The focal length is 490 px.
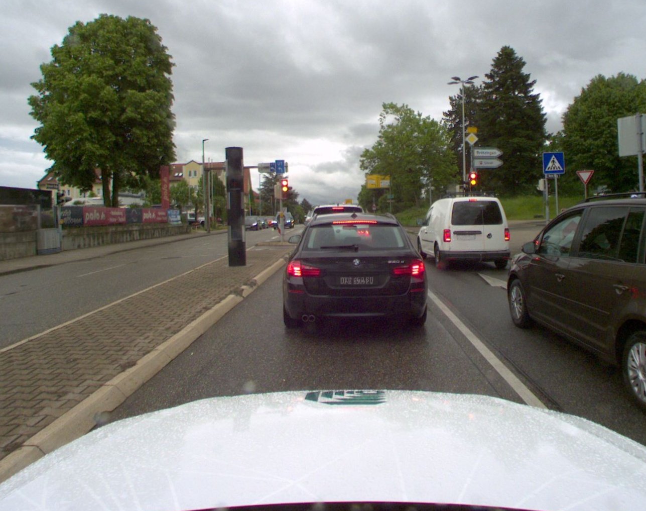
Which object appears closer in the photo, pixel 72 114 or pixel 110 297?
pixel 110 297

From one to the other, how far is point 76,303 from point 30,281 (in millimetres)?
5300

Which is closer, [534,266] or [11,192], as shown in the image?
[534,266]

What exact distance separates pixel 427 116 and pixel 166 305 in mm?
50752

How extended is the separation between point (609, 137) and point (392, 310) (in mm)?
52791

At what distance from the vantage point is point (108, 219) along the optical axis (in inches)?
1079

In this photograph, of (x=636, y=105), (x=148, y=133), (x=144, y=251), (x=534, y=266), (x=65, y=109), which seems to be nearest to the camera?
(x=534, y=266)

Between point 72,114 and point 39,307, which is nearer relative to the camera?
point 39,307

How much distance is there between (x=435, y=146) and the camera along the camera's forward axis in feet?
178

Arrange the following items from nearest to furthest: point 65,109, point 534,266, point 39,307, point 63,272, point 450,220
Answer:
point 534,266, point 39,307, point 450,220, point 63,272, point 65,109

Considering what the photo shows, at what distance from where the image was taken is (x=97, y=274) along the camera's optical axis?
13722mm

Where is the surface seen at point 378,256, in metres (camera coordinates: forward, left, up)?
(5.63, -0.65, 0.01)

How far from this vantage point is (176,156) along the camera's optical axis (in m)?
42.7

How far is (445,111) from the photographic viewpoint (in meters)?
75.7

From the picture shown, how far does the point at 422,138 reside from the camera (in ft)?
165

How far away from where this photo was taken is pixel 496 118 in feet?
198

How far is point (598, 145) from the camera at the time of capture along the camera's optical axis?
48.3m

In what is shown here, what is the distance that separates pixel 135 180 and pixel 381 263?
42.9m

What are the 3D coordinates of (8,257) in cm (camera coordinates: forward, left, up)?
(1886, 1183, 3)

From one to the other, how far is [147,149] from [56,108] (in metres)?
6.59

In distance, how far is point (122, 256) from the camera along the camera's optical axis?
2016 cm

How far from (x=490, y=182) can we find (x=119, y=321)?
59.7m

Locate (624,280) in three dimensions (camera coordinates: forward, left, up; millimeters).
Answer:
(3782, -2371, -181)
